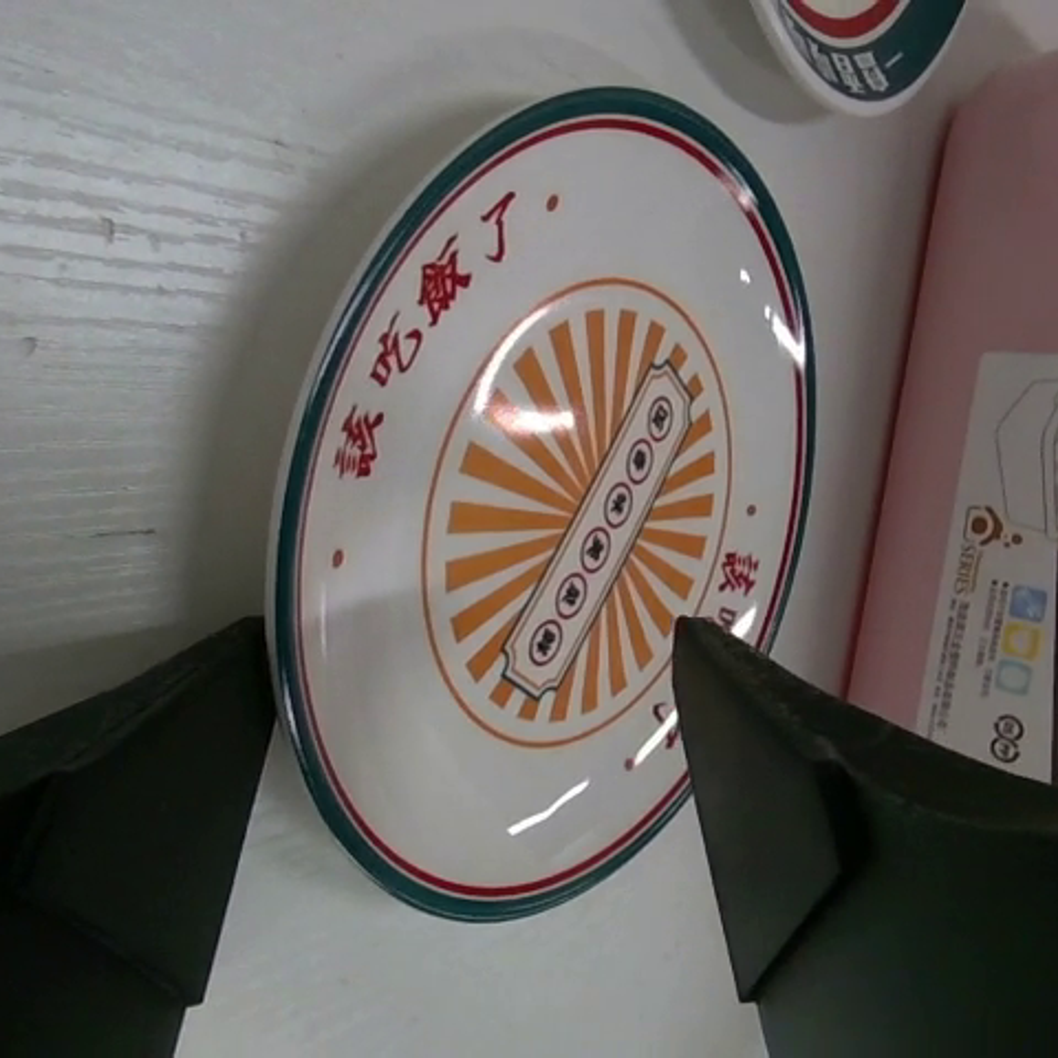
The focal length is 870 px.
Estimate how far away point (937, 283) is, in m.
0.313
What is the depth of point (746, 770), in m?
0.105
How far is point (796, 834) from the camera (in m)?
0.088
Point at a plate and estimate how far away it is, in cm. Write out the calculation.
Position in the image: (549, 441)
Endpoints: (445, 913), (638, 91)
Apparent size = sqrt((638 - 445)**2 + (913 - 91)**2) = 844 px
True size ~ 16.7 cm
Distance from the camera = focal length * true size / apparent size = 870 * 16.7 / 844 = 17.2 cm
